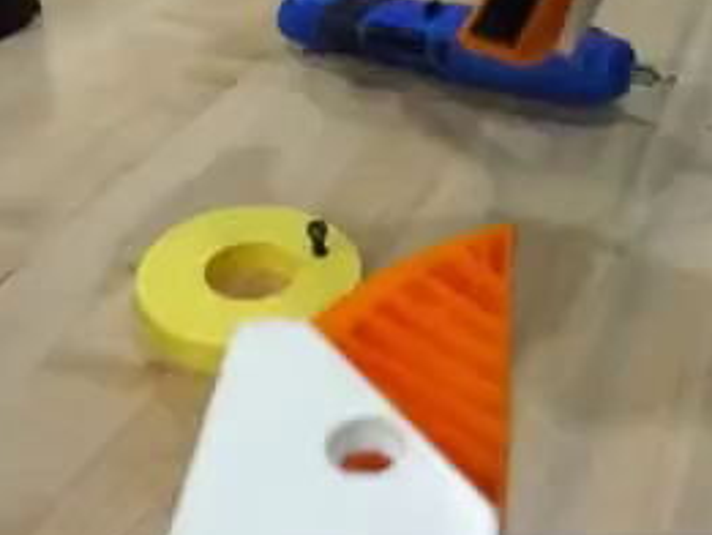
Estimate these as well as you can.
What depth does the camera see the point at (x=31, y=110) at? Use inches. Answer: 21.3 inches from the camera.
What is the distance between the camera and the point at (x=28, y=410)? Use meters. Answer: 0.382 meters from the camera.
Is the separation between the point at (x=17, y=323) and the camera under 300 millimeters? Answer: no
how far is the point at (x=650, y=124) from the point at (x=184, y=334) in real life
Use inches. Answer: Best guess: 11.5 inches.
